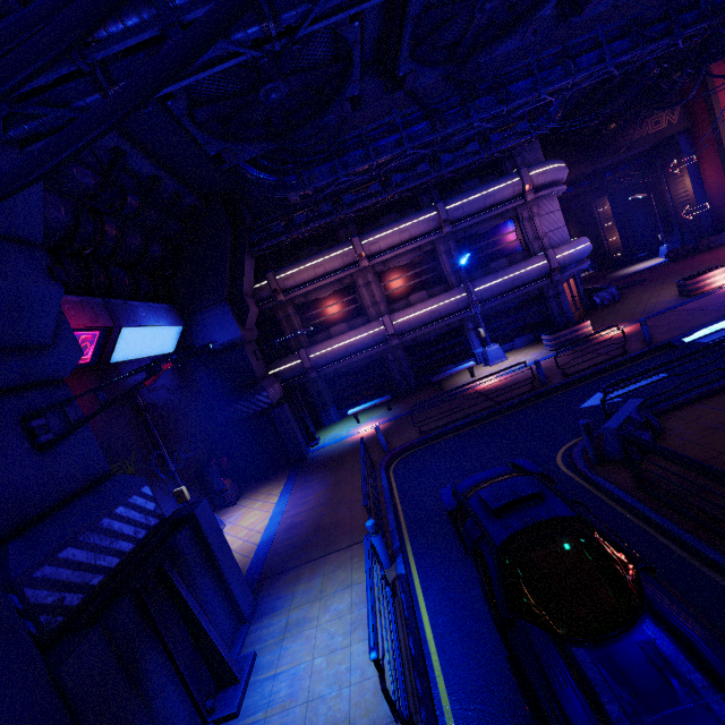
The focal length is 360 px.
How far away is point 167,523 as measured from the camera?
730 cm

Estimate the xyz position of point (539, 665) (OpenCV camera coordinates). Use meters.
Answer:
(1.91, 3.26, 3.90)

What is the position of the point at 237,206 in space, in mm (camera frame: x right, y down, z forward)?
(-5816, -7238, 16844)

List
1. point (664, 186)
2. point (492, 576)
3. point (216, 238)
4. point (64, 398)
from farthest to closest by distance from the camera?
point (664, 186) > point (216, 238) > point (64, 398) > point (492, 576)

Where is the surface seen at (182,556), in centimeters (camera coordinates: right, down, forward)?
(-337, 365, 681)

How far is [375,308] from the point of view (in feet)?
68.9

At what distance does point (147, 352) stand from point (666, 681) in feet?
53.6

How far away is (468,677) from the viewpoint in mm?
5203

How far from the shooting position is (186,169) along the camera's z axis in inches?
533

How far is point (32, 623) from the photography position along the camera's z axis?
14.9ft

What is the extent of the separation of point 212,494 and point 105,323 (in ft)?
25.5

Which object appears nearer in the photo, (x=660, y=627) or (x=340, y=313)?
(x=660, y=627)

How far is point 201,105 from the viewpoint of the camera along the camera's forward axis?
30.9ft

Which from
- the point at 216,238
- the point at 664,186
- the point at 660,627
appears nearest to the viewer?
the point at 660,627

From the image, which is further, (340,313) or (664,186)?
(664,186)

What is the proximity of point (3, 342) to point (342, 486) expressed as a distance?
9699mm

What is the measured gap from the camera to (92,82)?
16.9ft

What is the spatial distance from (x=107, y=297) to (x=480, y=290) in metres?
17.3

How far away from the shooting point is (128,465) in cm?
1150

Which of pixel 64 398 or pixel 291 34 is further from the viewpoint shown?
pixel 64 398

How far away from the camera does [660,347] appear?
13.7m

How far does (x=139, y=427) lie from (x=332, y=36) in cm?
1320

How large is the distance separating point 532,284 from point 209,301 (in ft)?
56.7
